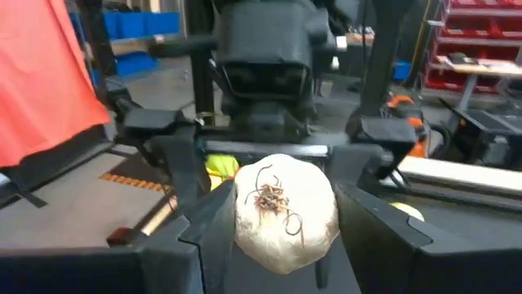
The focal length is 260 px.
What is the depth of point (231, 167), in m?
0.513
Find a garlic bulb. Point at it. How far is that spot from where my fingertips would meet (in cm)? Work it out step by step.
Where the fingertips would meet: pixel (287, 193), depth ~ 10.9 cm
Garlic bulb: pixel (285, 211), depth ~ 9.4 cm
Forward = object depth - fingertip depth = 9.4 - 10.9 = -1.5 cm
Right of the fingertips ~ -0.2 cm
Down from the fingertips ~ 0.4 cm
Total distance = sqrt(forward**2 + right**2 + down**2) = sqrt((-1.5)**2 + (-0.2)**2 + 0.4**2) = 1.6 cm
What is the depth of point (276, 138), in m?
0.172
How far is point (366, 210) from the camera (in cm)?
7.9
